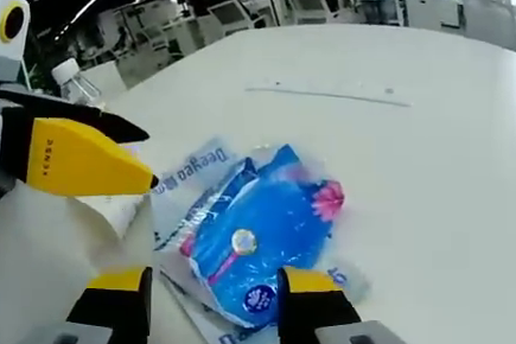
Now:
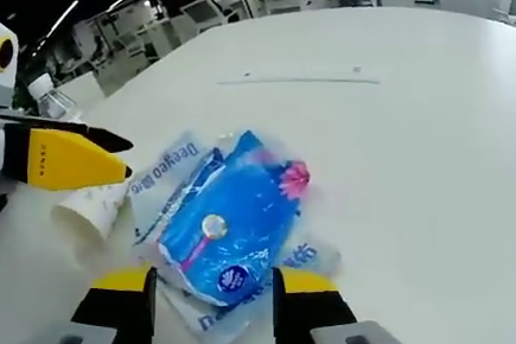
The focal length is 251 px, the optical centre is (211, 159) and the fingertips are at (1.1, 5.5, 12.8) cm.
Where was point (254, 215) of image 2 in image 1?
[285, 233]
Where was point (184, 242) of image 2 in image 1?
[213, 257]
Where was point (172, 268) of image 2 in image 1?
[199, 283]
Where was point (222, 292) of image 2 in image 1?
[248, 312]
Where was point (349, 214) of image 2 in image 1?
[381, 240]
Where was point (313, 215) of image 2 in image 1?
[345, 239]
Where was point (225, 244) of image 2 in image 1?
[254, 262]
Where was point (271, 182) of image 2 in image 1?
[303, 200]
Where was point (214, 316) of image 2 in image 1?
[236, 335]
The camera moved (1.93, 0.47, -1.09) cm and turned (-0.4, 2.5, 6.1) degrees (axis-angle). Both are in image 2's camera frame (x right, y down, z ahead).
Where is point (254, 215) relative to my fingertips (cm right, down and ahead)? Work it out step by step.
In image 1: (285, 233)
Lens distortion: too large to triangulate
Estimated depth ~ 18.8 cm
Right of the camera = (x - centre x) * depth / focal length = (254 - 211) * 18.8 / 251 = 3.2 cm
Down from the camera = (y - centre y) * depth / focal length = (215 - 159) * 18.8 / 251 = 4.2 cm
From the fingertips = (right, down, depth) - fingertips = (3.2, 4.2, 18.8) - (1.1, 5.5, 12.8) = (2.1, -1.3, 6.0) cm
Between the fingers? no
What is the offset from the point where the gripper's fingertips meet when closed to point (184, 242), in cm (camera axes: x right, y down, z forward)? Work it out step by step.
In image 1: (213, 257)
Lens distortion: too large to triangulate
Estimated depth ~ 16.0 cm
Right of the camera ~ -1.8 cm
Down from the camera ~ 5.5 cm
From the fingertips = (right, down, depth) - fingertips = (-1.8, 5.5, 16.0) - (1.1, 5.5, 12.8) = (-2.9, 0.0, 3.2) cm
Between the fingers? no
